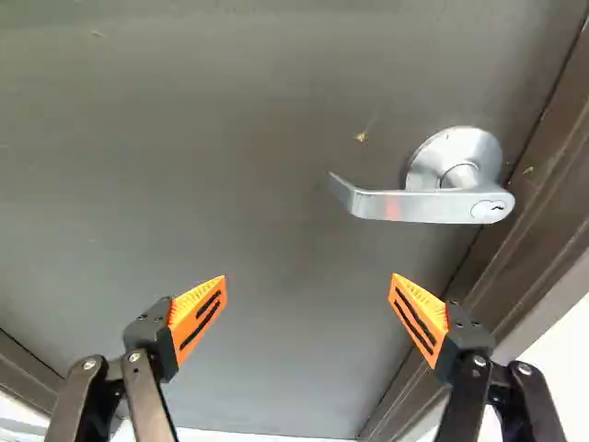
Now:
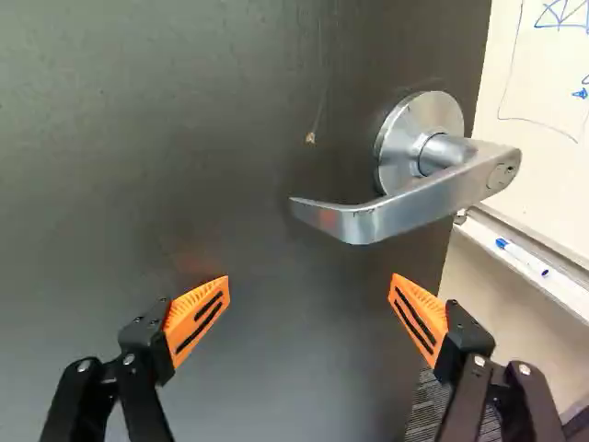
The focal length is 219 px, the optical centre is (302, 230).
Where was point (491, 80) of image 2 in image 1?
hidden
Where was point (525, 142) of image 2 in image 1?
hidden
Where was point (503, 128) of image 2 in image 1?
hidden
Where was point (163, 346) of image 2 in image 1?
on the gripper
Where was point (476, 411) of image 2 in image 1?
on the gripper
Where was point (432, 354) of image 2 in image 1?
on the gripper
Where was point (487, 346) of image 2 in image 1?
on the gripper
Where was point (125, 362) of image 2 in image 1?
on the gripper
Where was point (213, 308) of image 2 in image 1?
on the gripper
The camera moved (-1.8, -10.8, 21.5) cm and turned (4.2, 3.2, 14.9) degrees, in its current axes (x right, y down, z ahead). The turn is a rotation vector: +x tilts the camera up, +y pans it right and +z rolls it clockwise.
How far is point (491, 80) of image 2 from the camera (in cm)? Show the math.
In image 1: hidden, so can't triangulate
Estimated depth: about 49.8 cm
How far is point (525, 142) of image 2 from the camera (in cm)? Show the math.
In image 1: hidden, so can't triangulate
Estimated depth: about 46.6 cm
